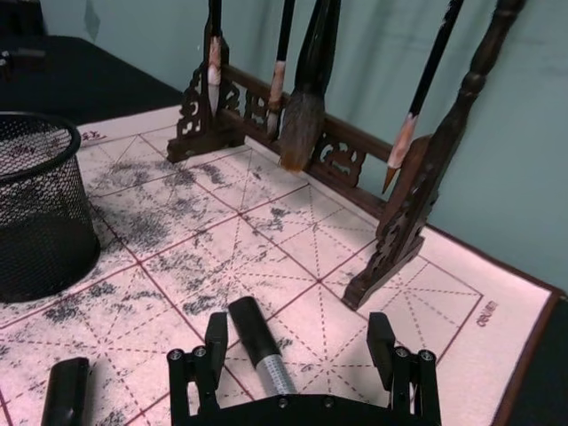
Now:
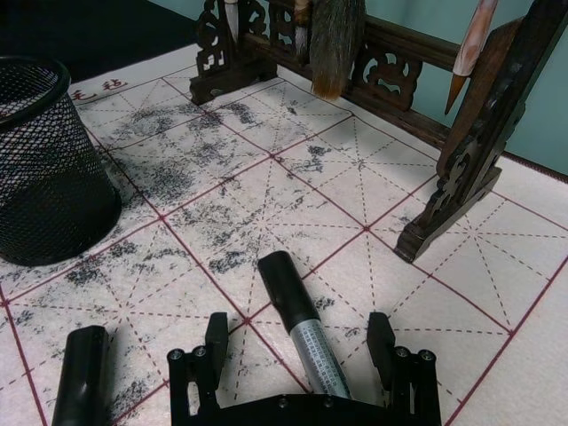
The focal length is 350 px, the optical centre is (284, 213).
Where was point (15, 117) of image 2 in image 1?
[37, 169]
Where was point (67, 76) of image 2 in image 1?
[78, 138]
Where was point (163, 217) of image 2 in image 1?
[141, 262]
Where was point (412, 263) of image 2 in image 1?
[355, 311]
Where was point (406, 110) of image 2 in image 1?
[353, 187]
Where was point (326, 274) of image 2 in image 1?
[285, 318]
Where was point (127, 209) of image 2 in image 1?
[105, 252]
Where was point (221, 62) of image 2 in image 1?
[198, 128]
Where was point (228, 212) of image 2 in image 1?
[200, 261]
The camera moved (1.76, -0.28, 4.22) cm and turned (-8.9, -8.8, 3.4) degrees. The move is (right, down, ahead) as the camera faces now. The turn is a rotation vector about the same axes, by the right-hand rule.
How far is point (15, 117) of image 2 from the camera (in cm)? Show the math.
Match in image 1: (37, 169)
Lens distortion: small
Without the rotation = (37, 169) rotated by (8.9, 8.8, -3.4) degrees = (101, 131)
Shift in x = 101 - 15 = 86 px
Pixels from centre = 101 - 284 = -183 px
Depth = (focal length * move right - pixels from centre * move ahead) / shift = (350 * 1.76 - (-183) * 4.22) / 86 = (616 - (-772.26)) / 86 = 1388.26 / 86 = 16.1 cm
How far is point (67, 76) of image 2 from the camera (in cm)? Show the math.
Match in image 1: (78, 138)
Lens distortion: small
Without the rotation = (78, 138) rotated by (8.9, 8.8, -3.4) degrees = (133, 97)
Shift in x = 133 - 67 = 66 px
Pixels from centre = 133 - 284 = -151 px
Depth = (focal length * move right - pixels from centre * move ahead) / shift = (350 * 1.76 - (-151) * 4.22) / 66 = (616 - (-637.22)) / 66 = 1253.22 / 66 = 19.0 cm
